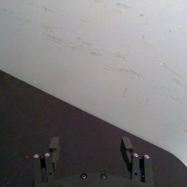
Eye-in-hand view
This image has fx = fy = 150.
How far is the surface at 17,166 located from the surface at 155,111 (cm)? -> The distance is about 34cm.
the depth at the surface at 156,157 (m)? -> It's about 0.39m away.
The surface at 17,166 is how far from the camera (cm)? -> It's about 24cm away.
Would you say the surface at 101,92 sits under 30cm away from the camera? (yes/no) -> no
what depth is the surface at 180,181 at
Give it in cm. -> It's roughly 36cm from the lens.
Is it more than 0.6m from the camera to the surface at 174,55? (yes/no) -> no
